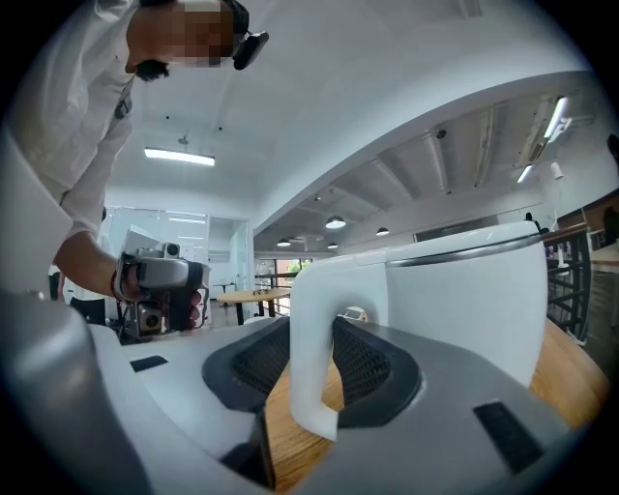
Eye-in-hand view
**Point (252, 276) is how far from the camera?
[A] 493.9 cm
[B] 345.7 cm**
[B] 345.7 cm

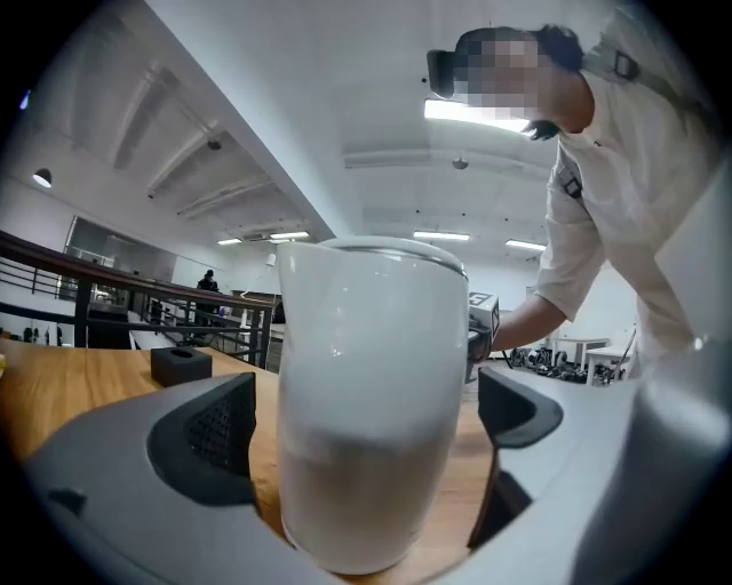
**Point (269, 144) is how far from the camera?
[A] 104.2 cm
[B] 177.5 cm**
[A] 104.2 cm

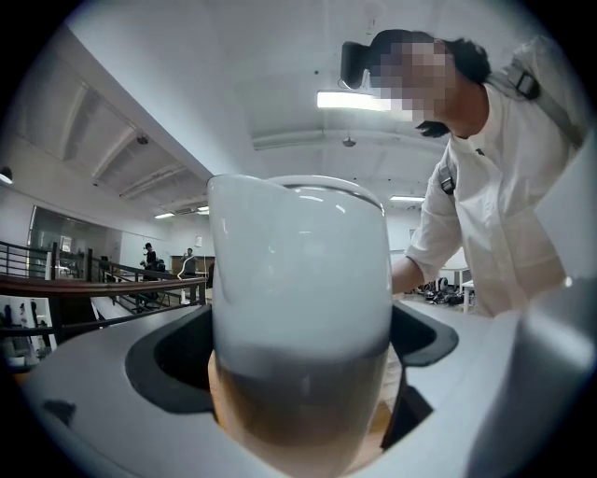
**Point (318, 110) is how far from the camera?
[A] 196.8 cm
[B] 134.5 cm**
[A] 196.8 cm

